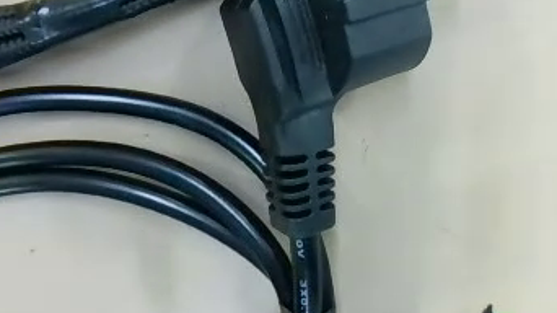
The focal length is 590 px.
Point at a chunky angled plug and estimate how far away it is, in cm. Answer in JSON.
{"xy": [326, 17], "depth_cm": 10.7}
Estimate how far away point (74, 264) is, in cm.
16.9
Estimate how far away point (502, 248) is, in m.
0.16
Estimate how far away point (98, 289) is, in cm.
17.2
